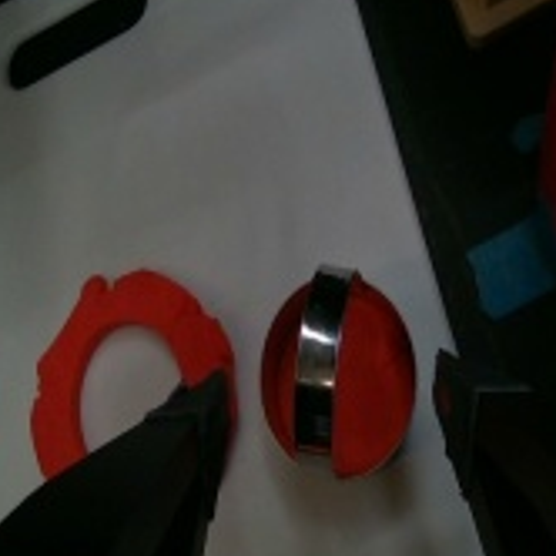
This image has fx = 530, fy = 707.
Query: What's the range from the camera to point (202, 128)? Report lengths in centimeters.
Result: Depth: 25.3cm.
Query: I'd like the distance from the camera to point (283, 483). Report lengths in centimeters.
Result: Roughly 21.5cm.
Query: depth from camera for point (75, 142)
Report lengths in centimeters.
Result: It's 26.8cm away.
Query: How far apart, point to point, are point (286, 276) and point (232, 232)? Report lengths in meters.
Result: roughly 0.029m
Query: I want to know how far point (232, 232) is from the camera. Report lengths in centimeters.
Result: Maybe 23.8cm.
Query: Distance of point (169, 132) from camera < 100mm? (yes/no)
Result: no
